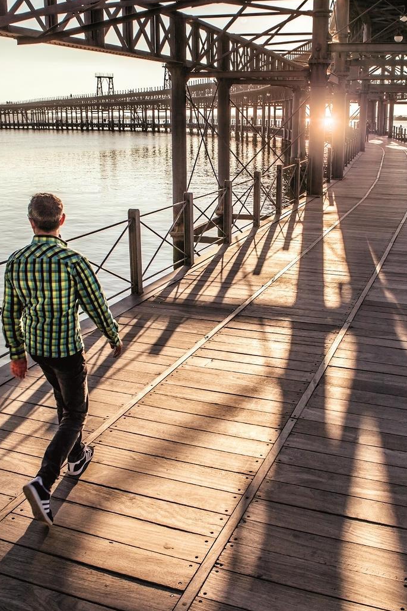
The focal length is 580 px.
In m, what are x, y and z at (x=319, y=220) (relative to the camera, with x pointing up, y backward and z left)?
(2.15, -14.49, -2.94)

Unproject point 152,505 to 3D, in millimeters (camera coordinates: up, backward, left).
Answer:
(-1352, -4081, 343)

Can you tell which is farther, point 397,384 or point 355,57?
point 355,57

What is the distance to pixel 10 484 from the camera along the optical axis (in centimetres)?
438

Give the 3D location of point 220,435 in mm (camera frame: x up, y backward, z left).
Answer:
(-1073, -4915, -145)

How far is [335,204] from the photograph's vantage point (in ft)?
55.7

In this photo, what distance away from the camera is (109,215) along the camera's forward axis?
102ft

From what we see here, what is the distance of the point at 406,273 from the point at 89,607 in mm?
7904

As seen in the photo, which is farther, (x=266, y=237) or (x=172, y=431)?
(x=266, y=237)

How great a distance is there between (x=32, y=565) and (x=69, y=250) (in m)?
1.90

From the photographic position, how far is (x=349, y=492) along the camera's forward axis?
4160 mm

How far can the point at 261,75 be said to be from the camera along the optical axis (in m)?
15.7

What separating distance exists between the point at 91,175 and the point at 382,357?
152 feet

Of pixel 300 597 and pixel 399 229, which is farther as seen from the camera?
pixel 399 229

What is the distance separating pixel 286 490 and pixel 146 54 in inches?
388

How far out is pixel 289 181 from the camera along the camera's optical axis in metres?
20.9

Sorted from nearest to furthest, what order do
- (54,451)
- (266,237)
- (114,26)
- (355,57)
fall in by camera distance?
(54,451) < (114,26) < (266,237) < (355,57)

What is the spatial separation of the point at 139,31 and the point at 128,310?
248 inches

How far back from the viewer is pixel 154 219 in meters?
29.9

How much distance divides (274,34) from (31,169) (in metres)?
42.8

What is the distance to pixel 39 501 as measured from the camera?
3791 millimetres

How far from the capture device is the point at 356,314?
781 centimetres

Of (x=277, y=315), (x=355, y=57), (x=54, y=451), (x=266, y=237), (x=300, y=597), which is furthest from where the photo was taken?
(x=355, y=57)
